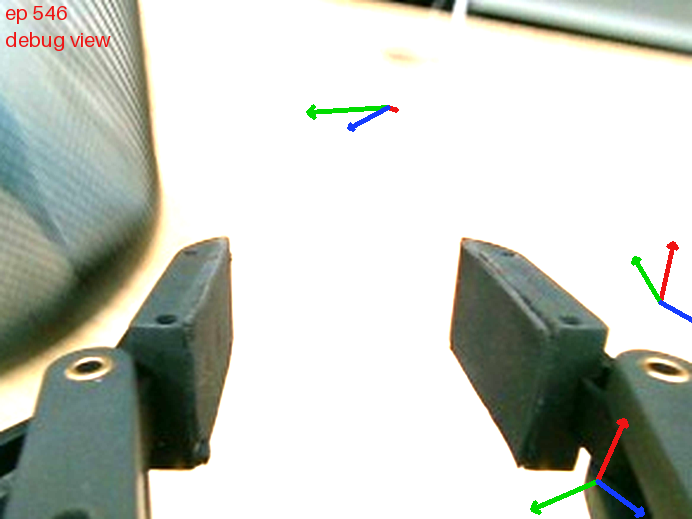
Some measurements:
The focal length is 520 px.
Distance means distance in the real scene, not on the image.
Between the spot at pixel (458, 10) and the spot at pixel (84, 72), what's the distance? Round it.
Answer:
171 centimetres
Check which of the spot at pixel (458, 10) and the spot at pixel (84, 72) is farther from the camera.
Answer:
the spot at pixel (458, 10)
